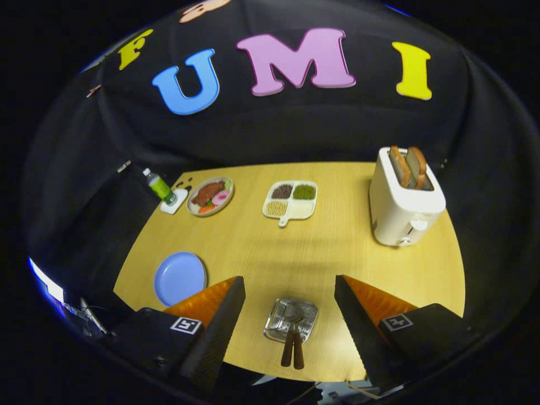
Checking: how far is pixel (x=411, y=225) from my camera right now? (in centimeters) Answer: 25.1 centimeters, roughly.
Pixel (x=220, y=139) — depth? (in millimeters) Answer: The depth is 745 millimeters.
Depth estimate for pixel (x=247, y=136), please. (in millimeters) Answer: Around 712 millimeters.
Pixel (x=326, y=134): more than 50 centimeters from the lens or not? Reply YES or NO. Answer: YES
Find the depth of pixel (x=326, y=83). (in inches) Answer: Looks like 18.1 inches.
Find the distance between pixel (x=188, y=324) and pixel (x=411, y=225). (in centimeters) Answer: Roughly 34.4 centimeters.
